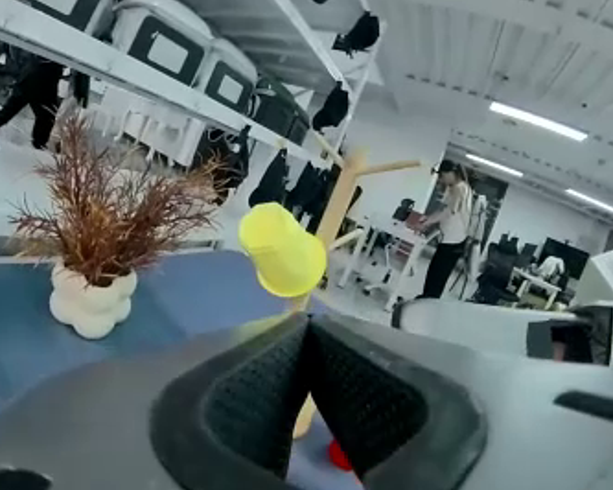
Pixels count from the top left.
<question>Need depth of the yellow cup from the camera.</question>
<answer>22.4 centimetres</answer>
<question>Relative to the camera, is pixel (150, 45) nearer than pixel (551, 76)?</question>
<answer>yep</answer>
